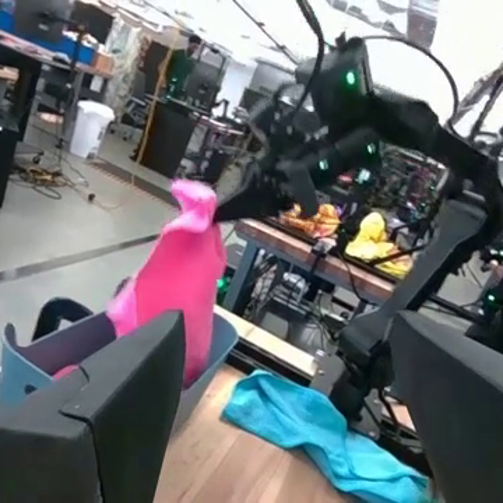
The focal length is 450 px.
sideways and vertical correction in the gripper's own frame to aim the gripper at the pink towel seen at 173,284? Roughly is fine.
The alignment correction needed for the pink towel seen at 173,284 in gripper coordinates is 9cm to the left and 13cm down.
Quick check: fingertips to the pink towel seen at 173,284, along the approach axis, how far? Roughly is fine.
Only counting the approach direction, the pink towel seen at 173,284 is forward of the fingertip plane by 33cm.
